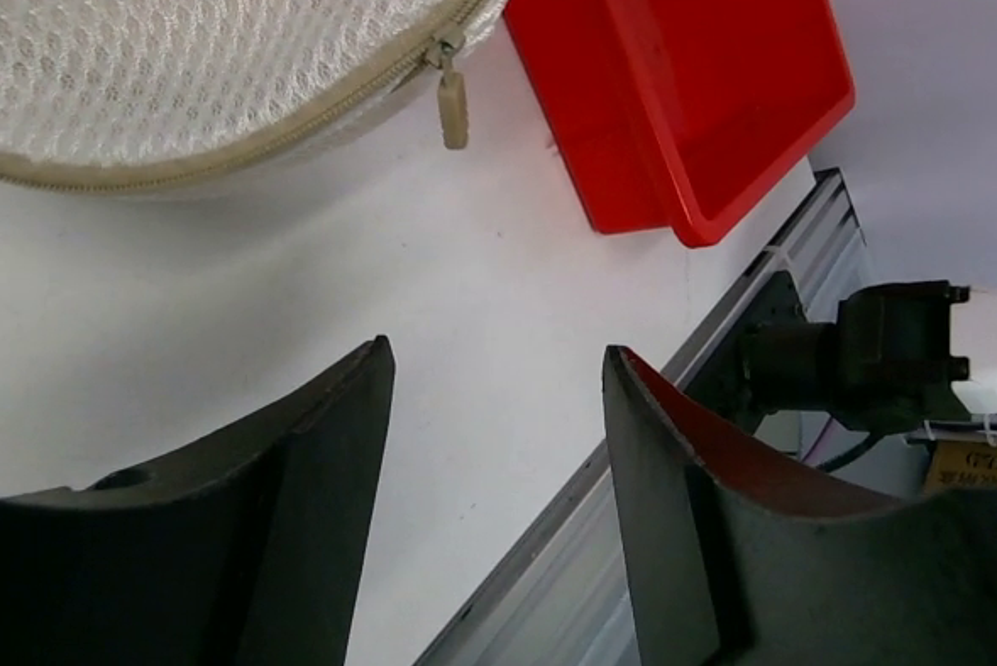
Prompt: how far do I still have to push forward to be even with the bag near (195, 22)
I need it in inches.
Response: 1.5

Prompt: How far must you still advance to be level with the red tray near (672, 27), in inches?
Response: 14.7

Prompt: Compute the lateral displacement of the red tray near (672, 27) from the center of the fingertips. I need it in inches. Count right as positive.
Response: 4.4

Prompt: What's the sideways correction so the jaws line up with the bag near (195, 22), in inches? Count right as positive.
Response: -2.3

